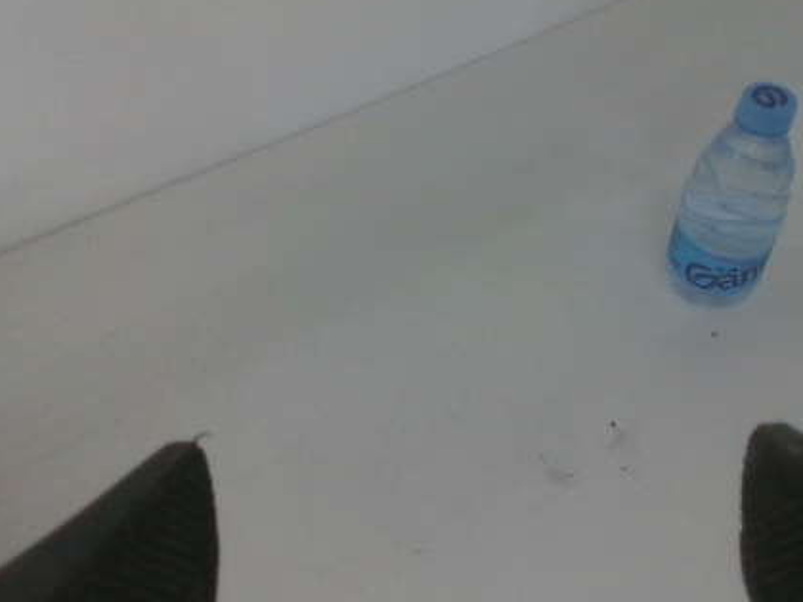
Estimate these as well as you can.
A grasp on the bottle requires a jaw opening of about 5.8 cm.
